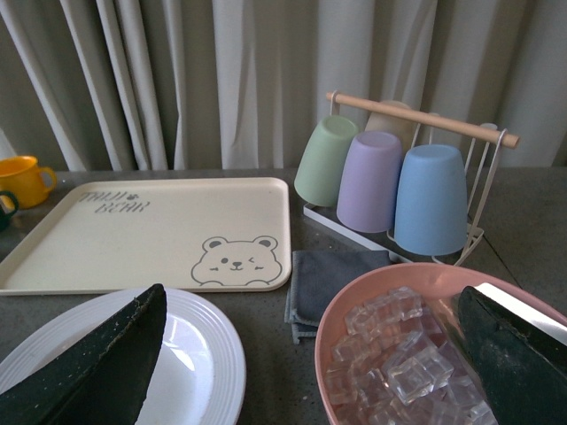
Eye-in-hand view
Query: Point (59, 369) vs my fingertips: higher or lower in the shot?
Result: In the shot, point (59, 369) appears lower than the fingertips.
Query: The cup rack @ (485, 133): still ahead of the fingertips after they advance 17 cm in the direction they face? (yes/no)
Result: yes
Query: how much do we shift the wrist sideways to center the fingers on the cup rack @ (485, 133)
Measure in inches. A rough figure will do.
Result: For the cup rack @ (485, 133): 8 in right.
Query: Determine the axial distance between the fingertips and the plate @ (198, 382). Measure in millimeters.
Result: 122 mm ahead.
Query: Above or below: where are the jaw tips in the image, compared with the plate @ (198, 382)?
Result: In the image, the jaw tips are above the plate @ (198, 382).
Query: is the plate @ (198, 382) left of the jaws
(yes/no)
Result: yes
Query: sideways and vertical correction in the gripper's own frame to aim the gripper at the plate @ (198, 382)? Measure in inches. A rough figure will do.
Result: Go 3 in left and 9 in down.
